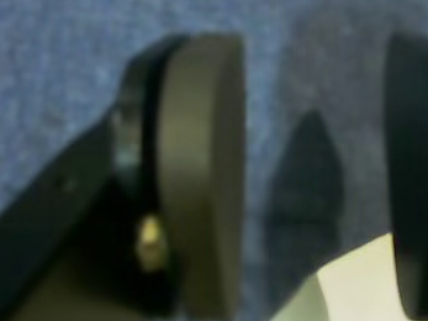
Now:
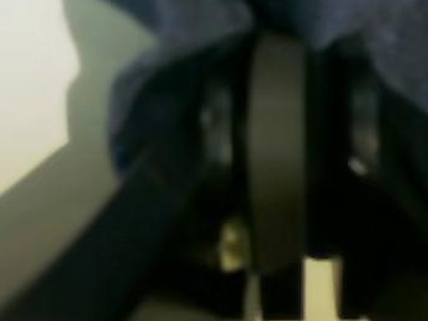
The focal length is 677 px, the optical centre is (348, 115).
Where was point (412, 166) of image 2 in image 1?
on the gripper
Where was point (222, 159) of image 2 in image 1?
on the gripper
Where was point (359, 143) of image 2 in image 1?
on the gripper
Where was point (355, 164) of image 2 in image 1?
on the gripper
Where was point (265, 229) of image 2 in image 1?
on the gripper
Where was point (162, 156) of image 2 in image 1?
on the gripper
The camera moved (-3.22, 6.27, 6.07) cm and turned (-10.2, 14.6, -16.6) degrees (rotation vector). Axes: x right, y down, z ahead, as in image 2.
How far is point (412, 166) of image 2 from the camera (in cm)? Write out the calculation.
Same point in image 1: it moves with the camera, so can't triangulate
Depth by eye ~ 8.5 cm
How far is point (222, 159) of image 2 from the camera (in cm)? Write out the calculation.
Same point in image 1: it moves with the camera, so can't triangulate
Depth by eye ~ 8.9 cm
